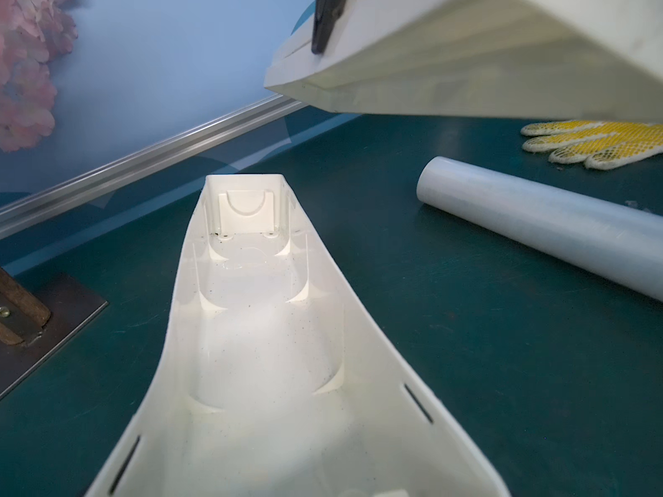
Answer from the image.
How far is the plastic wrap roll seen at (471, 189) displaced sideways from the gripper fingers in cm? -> 17.1cm to the right
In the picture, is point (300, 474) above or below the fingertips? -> below
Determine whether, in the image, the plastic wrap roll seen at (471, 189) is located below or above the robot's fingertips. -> above
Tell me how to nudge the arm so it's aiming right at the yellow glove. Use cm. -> 33.0cm to the right, 5.7cm up
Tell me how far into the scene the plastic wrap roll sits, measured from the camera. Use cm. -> 26.4cm
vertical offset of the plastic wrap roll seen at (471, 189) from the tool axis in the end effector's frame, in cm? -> 2.4cm up
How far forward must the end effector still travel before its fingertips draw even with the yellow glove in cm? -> 25.3cm
